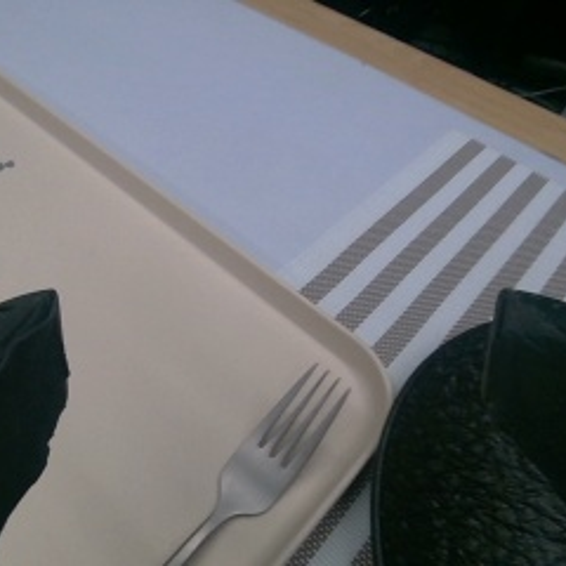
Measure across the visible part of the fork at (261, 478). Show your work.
True size ~ 2.4 cm
Edge pixels: (231, 455), (282, 494)
Apparent size = sqrt((282 - 231)**2 + (494 - 455)**2) = 64 px
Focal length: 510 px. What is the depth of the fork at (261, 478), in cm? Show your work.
Distance from the camera = focal length * true size / apparent size = 510 * 2.4 / 64 = 19.1 cm
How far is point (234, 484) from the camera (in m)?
0.20
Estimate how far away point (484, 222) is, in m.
0.30
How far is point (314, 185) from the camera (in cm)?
31.6
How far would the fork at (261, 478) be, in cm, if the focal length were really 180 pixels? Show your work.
Distance from the camera = focal length * true size / apparent size = 180 * 2.4 / 64 = 6.8 cm
